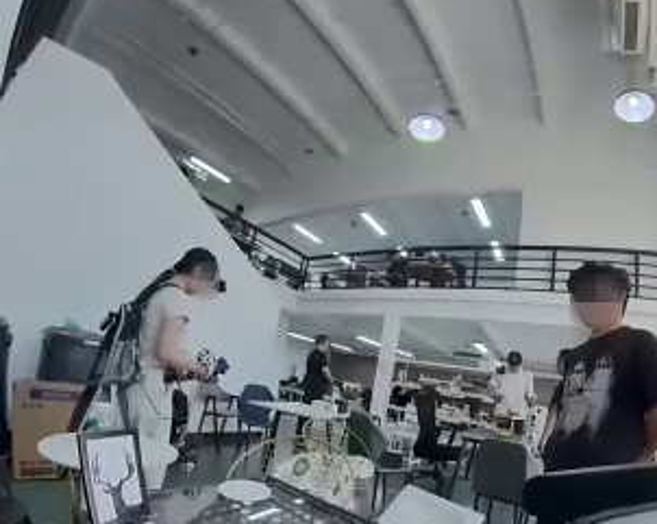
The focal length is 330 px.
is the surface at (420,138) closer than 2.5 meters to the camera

no

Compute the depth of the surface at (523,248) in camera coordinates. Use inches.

176.0

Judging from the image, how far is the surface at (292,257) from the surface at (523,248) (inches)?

173.1

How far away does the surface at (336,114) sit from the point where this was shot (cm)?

615.5

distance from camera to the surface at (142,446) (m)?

1.018

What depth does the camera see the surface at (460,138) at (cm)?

550.5

